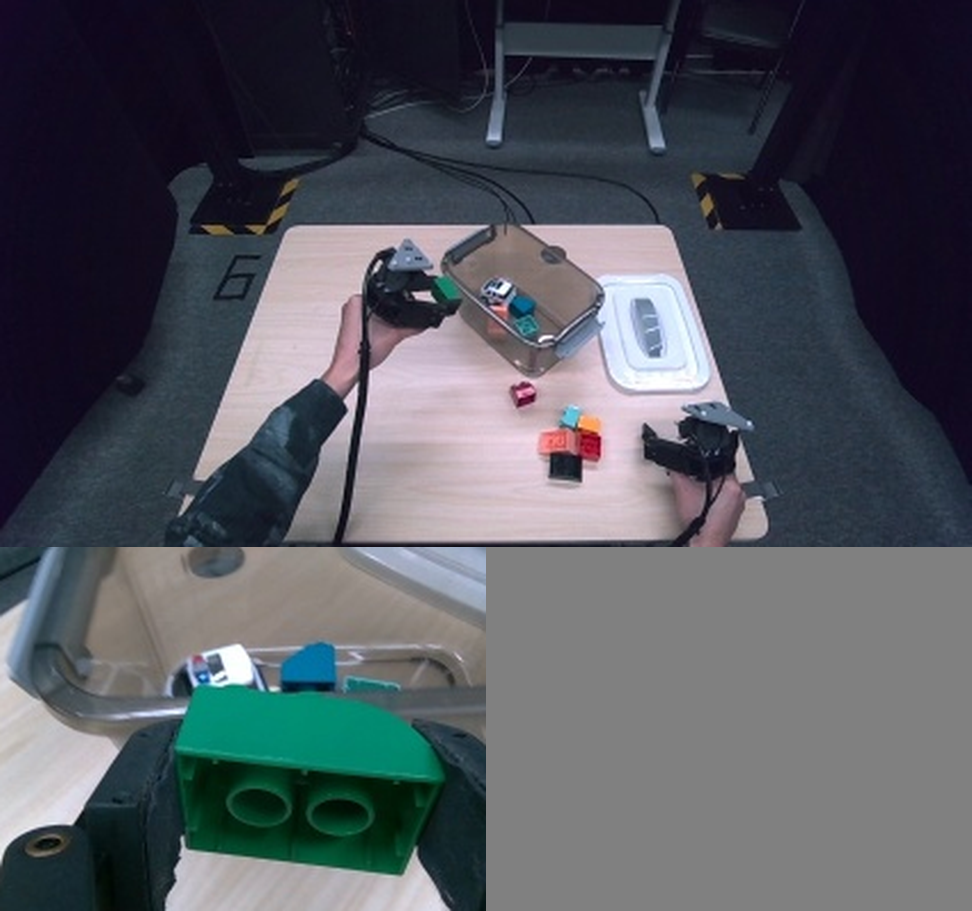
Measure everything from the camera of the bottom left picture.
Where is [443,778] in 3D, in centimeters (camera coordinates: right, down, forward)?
(3.6, 0.9, 8.6)

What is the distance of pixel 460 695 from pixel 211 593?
0.265m

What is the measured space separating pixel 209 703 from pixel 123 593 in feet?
0.579

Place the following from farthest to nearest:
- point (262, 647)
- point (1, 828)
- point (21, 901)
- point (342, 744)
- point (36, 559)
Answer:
1. point (36, 559)
2. point (262, 647)
3. point (1, 828)
4. point (342, 744)
5. point (21, 901)

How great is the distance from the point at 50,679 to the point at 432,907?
0.205 m

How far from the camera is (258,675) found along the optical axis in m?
0.299

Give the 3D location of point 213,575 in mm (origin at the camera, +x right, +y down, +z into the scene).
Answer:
(-23, -123, 396)

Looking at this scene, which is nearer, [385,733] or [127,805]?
[127,805]

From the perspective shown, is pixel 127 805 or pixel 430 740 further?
pixel 430 740

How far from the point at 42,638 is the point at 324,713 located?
4.88 inches

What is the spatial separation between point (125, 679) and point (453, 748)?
0.627 feet

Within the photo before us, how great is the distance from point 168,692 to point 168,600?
5.5 centimetres

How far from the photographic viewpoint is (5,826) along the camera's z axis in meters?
0.283

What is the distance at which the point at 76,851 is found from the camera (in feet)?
0.220

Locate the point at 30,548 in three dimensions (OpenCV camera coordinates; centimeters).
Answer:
(-64.7, -55.1, 151.1)

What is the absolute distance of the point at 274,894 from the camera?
0.250 meters

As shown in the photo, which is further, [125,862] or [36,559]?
[36,559]

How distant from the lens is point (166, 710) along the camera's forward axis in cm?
15.9

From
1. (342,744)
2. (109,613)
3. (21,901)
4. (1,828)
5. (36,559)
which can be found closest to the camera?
(21,901)

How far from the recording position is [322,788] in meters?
0.092

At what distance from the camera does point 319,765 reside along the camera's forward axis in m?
0.086

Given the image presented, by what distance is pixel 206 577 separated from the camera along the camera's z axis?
39.5 centimetres

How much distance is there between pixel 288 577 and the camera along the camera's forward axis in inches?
15.22
